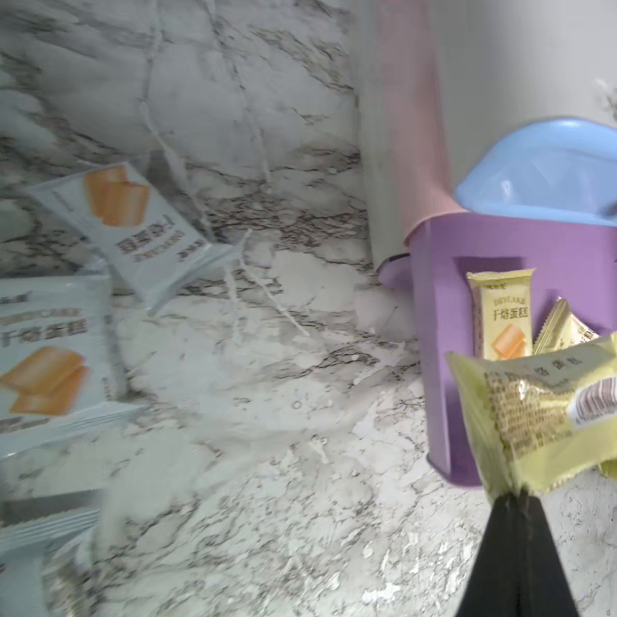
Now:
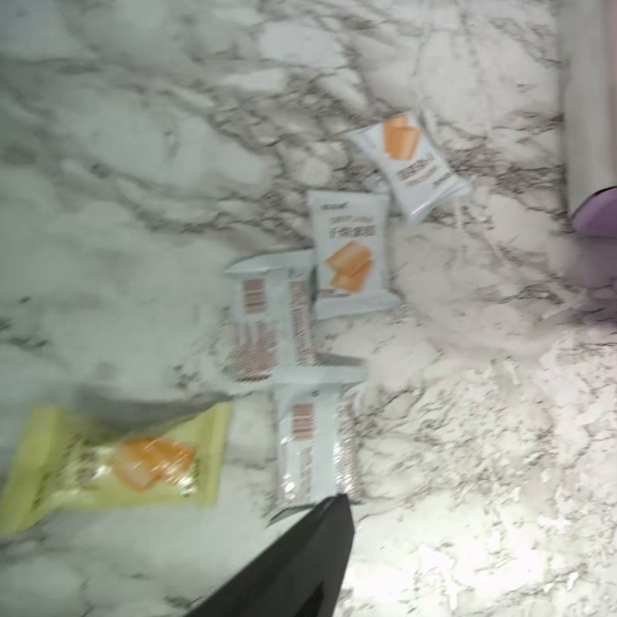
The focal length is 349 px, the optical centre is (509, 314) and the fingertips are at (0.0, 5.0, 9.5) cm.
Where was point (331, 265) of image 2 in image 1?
[9, 384]
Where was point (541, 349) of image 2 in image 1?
[355, 418]
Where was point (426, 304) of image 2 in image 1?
[190, 399]
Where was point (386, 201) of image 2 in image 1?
[104, 281]
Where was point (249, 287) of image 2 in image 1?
out of view
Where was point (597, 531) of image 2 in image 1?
[430, 584]
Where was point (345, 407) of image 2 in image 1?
[57, 571]
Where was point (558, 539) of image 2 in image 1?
[387, 609]
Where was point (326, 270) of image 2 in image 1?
[3, 392]
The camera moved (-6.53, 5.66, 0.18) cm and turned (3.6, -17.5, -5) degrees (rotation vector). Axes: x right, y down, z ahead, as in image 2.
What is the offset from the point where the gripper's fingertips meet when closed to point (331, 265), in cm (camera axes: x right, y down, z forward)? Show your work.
In image 1: (9, 384)
Lens distortion: small
Without the rotation = (9, 384) rotated by (-3.6, 17.5, 5) degrees = (234, 356)
Disparity in x = 234 - 331 = -97 px
Pixels from centre = 234 - 509 = -275 px
Depth = (focal length × move right - pixels from centre × move ahead) / disparity = (349 × (-6.53) - (-275) × 0.18) / (-97) = (-2278.97 - (-49.5)) / (-97) = -2229.47 / (-97) = 23.0 cm
Right of the camera = (x - centre x) × depth / focal length = (331 - 509) × 23.0 / 349 = -11.7 cm
Down from the camera = (y - centre y) × depth / focal length = (265 - 314) × 23.0 / 349 = -3.2 cm
Offset = (right, down, depth) - fingertips = (-11.7, -3.2, 23.0) - (0.0, 5.0, 9.5) = (-11.7, -8.2, 13.5) cm
Between the fingers? no
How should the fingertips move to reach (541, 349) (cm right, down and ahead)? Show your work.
In image 1: (355, 418)
Lens distortion: small
Without the rotation = (355, 418) rotated by (-3.6, 17.5, 5) degrees = (460, 424)
Disparity in x = 460 - 541 = -81 px
Pixels from centre = 460 - 509 = -49 px
Depth = (focal length × move right - pixels from centre × move ahead) / disparity = (349 × (-6.53) - (-49) × 0.18) / (-81) = (-2278.97 - (-8.82)) / (-81) = -2270.15 / (-81) = 28.0 cm
Right of the camera ≈ 2.5 cm
Down from the camera ≈ 2.6 cm
Offset = (right, down, depth) - fingertips = (2.5, 2.6, 28.0) - (0.0, 5.0, 9.5) = (2.5, -2.4, 18.5) cm
Between the fingers? no
